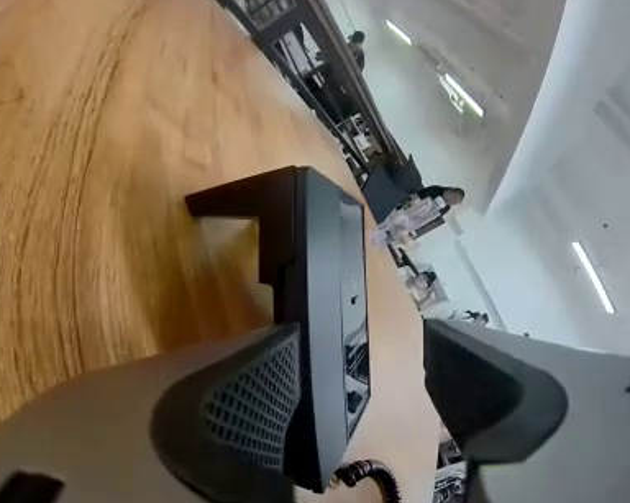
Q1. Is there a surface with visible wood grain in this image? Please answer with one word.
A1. Yes

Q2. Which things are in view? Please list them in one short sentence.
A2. In view are two gripper fingers, a dark device, a coiled cord, a wooden table, several people and ceiling lights.

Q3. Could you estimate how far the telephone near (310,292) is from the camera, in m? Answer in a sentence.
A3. The camera is 0.13 meters from the telephone near (310,292).

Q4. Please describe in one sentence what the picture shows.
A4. A tilted view from a gripper shows a dark device with a coiled cord standing on a wooden table, with people and ceiling lights in a bright room behind it.

